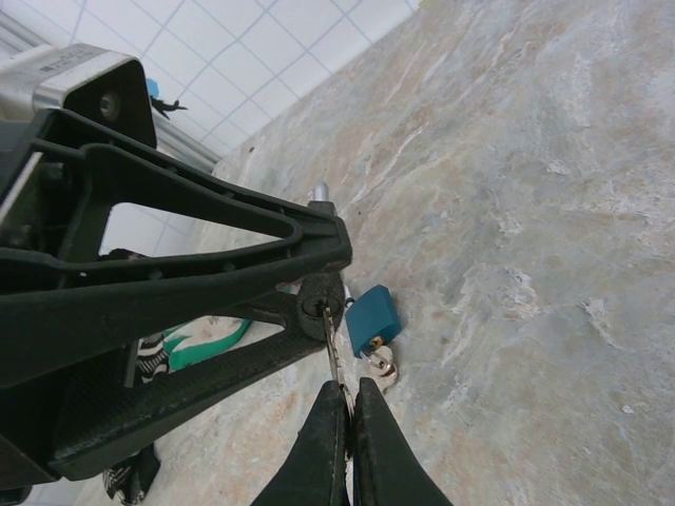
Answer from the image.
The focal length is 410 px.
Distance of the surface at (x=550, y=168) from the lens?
23.4 cm from the camera.
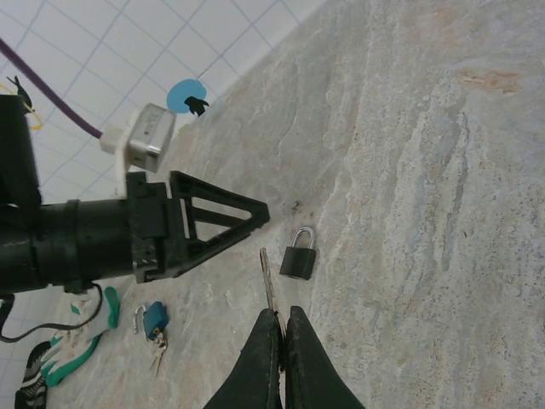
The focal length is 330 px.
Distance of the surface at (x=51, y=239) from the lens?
20.6 cm from the camera.
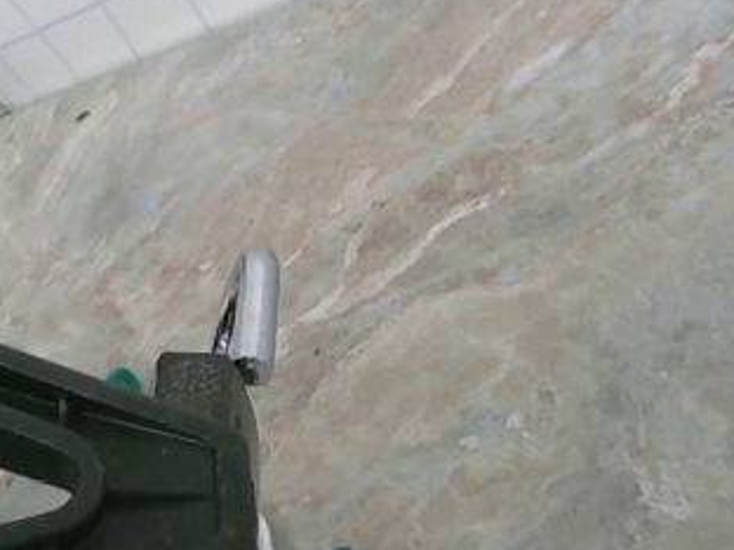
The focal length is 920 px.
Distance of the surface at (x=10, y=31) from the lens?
70.9 cm from the camera.
